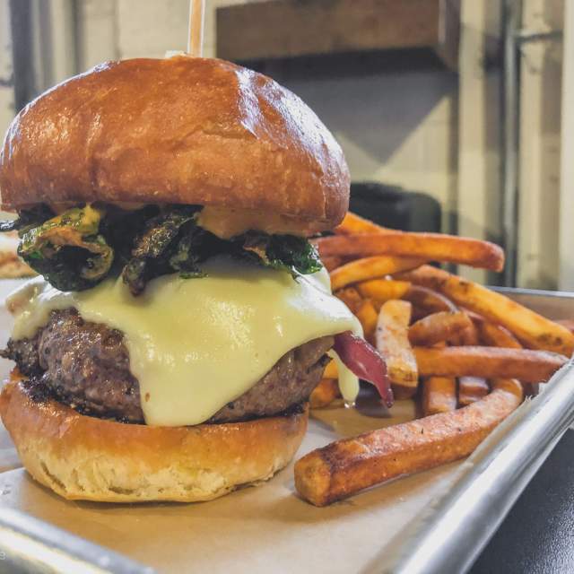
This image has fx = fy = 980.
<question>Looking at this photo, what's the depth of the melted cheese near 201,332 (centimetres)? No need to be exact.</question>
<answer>Approximately 28 cm.</answer>
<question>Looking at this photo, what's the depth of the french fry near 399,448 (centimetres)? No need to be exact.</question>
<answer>Approximately 30 cm.</answer>
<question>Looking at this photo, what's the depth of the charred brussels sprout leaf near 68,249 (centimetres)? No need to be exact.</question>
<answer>Approximately 29 cm.</answer>
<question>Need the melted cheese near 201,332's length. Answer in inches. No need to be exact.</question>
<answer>Approximately 4 in.</answer>
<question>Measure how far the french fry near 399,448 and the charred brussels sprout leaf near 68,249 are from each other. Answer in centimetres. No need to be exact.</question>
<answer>Approximately 12 cm.</answer>
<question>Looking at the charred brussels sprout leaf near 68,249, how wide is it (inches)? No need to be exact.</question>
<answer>Approximately 1 in.</answer>
